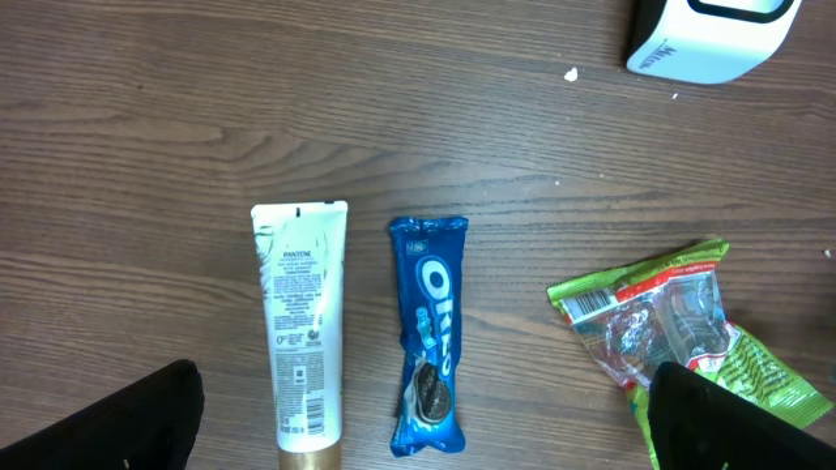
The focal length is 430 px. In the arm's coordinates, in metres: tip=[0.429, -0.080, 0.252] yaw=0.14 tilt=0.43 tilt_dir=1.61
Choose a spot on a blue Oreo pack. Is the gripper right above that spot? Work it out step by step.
Blue Oreo pack: at (427, 240)
Where the gripper would land: (405, 270)
Error right in the picture ≈ 0.017 m
Error up in the picture ≈ 0.023 m
Picture right, in the arm's axes = (cos(yaw), sin(yaw)) = (cos(0.14), sin(0.14)) = (0.990, 0.140)
Picture up, in the arm's axes = (-sin(yaw), cos(yaw)) = (-0.140, 0.990)
Move = error right × picture right + error up × picture up = 0.017 × (0.990, 0.140) + 0.023 × (-0.140, 0.990) = (0.014, 0.025) m
Goal = tip + move = (0.429, -0.080) + (0.014, 0.025) = (0.443, -0.055) m
Distance to move = √(0.014² + 0.025²) = 0.029 m
Lined up (within 0.02 m)? 0.029 ≥ 0.02, so no
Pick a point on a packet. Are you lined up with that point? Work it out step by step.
Packet: at (643, 311)
Where the gripper would land: (405, 270)
Error right in the picture ≈ 0.195 m
Error up in the picture ≈ -0.034 m
Picture right, in the arm's axes = (cos(yaw), sin(yaw)) = (cos(0.14), sin(0.14)) = (0.990, 0.140)
Picture up, in the arm's axes = (-sin(yaw), cos(yaw)) = (-0.140, 0.990)
Move = error right × picture right + error up × picture up = 0.195 × (0.990, 0.140) + (-0.034) × (-0.140, 0.990) = (0.198, -0.006) m
Goal = tip + move = (0.429, -0.080) + (0.198, -0.006) = (0.627, -0.086) m
Distance to move = √(0.198² + (-0.006)²) = 0.198 m
Lined up (within 0.02 m)? 0.198 ≥ 0.02, so no
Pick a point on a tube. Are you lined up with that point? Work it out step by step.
Tube: at (301, 229)
Where the gripper would land: (405, 270)
Error right in the picture ≈ -0.083 m
Error up in the picture ≈ 0.031 m
Picture right, in the arm's axes = (cos(yaw), sin(yaw)) = (cos(0.14), sin(0.14)) = (0.990, 0.140)
Picture up, in the arm's axes = (-sin(yaw), cos(yaw)) = (-0.140, 0.990)
Move = error right × picture right + error up × picture up = -0.083 × (0.990, 0.140) + 0.031 × (-0.140, 0.990) = (-0.087, 0.019) m
Goal = tip + move = (0.429, -0.080) + (-0.087, 0.019) = (0.342, -0.061) m
Distance to move = √((-0.087)² + 0.019²) = 0.089 m
Lined up (within 0.02 m)? 0.089 ≥ 0.02, so no
